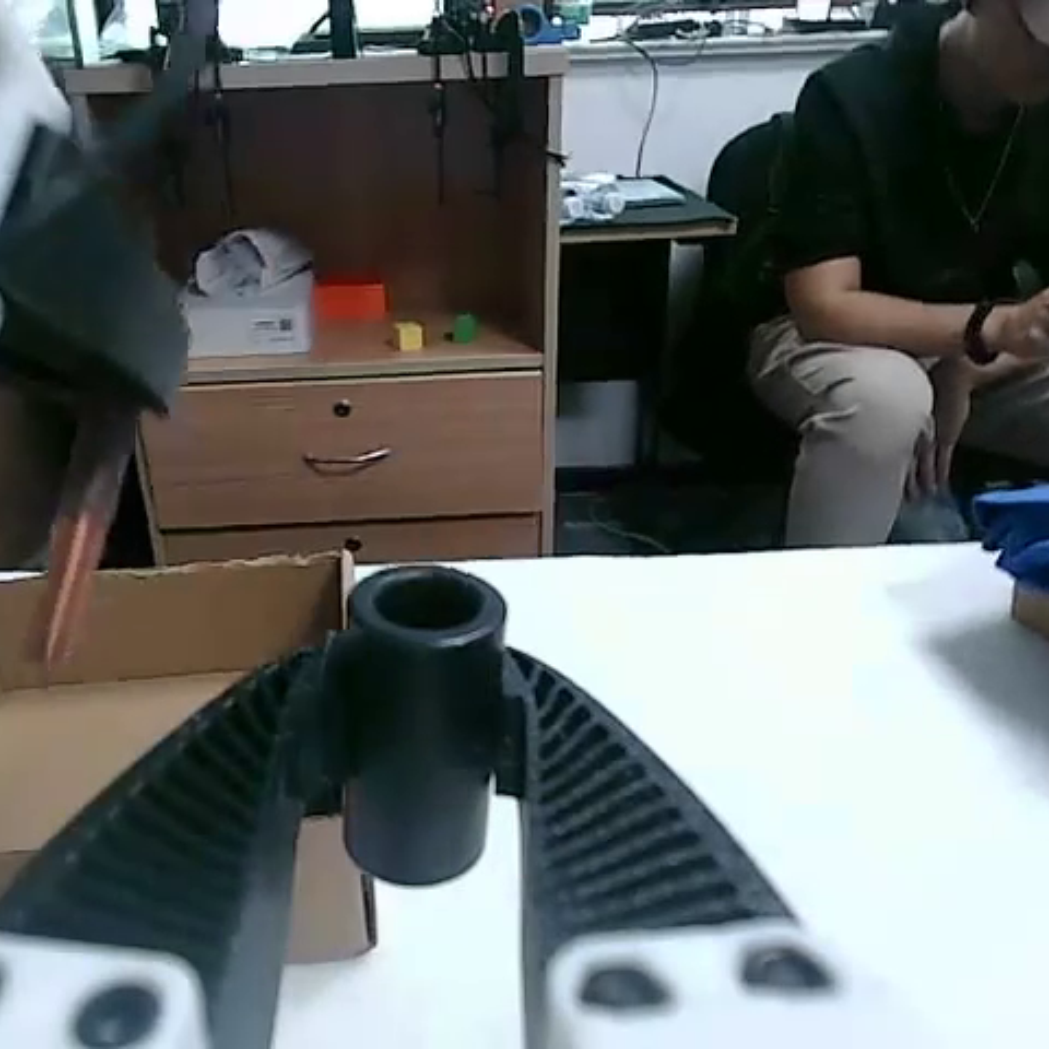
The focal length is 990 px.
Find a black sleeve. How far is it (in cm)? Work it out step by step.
Position in the image: (822, 217)
Edge pixels: (821, 71), (821, 261)
Apparent size = 261 - 71 = 190 px
Physical size ~ 23.9 cm
Depth = focal length * physical size / apparent size = 990 * 23.9 / 190 = 124.5 cm
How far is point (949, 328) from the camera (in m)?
1.136
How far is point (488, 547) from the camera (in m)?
1.166
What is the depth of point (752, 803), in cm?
31.5
